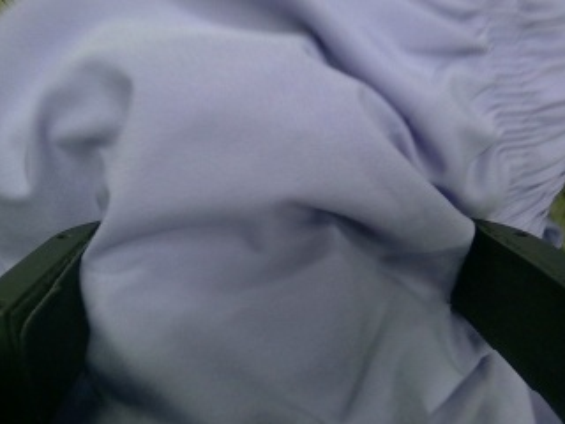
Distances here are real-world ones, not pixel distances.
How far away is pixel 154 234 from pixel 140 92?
0.03 m

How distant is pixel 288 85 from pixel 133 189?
0.03 metres

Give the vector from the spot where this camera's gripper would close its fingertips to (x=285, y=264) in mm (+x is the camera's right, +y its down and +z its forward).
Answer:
(1, 2, -40)

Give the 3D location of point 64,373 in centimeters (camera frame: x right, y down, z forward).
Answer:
(-4.0, 2.9, 6.6)

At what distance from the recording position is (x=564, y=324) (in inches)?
2.78

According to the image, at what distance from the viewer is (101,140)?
0.250 feet

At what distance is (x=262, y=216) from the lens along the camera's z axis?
71mm

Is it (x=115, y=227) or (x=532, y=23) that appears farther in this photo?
(x=532, y=23)

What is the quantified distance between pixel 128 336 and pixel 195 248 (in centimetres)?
2.2

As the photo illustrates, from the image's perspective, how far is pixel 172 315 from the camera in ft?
0.23

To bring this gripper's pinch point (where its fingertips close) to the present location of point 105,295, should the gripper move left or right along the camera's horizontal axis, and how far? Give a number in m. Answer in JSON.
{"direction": "left", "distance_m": 0.034}

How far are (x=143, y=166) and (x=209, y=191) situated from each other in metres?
0.01

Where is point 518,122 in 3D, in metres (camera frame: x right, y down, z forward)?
(0.052, -0.020, 0.090)

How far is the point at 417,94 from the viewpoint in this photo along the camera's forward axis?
0.266 feet

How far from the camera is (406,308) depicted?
0.09m

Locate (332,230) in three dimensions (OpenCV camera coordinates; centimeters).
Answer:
(1.0, 0.4, 7.6)

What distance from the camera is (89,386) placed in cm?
7.7

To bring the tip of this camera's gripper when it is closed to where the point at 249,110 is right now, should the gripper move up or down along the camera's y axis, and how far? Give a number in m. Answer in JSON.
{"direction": "up", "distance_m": 0.026}

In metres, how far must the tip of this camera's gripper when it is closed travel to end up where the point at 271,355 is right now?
0.04

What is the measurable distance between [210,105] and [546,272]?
66 mm

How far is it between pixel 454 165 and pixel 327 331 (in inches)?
1.71

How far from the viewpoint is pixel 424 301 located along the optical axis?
0.286ft

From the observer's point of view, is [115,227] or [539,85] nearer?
[115,227]

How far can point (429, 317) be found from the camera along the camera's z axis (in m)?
0.09
